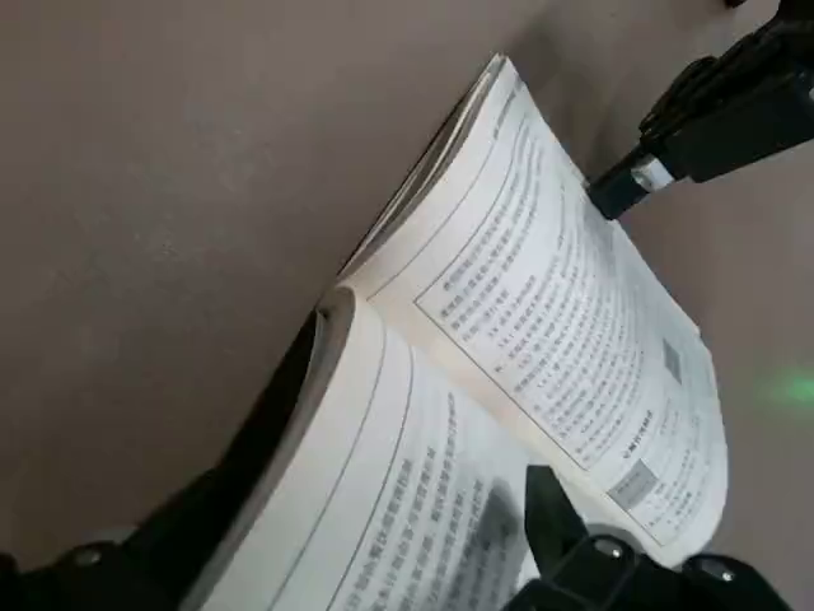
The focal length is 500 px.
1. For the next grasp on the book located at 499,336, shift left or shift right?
I'm going with right.
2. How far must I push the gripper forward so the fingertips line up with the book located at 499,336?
Something like 1.5 in.
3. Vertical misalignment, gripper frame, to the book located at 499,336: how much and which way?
I'd say 1.5 in up.
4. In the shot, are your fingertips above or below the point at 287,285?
The fingertips appear below the point at 287,285 in the shot.
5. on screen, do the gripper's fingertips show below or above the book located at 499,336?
In the shot, the gripper's fingertips are below the book located at 499,336.
